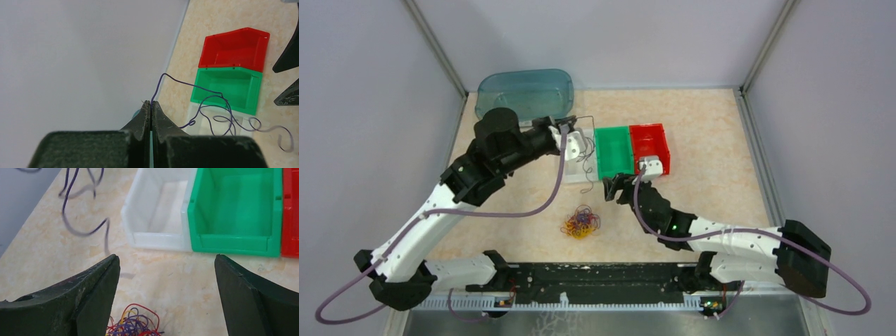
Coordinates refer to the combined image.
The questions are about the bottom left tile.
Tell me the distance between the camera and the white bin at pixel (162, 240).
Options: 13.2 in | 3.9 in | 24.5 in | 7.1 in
13.2 in
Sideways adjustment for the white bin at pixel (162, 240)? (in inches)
left: 0.6 in
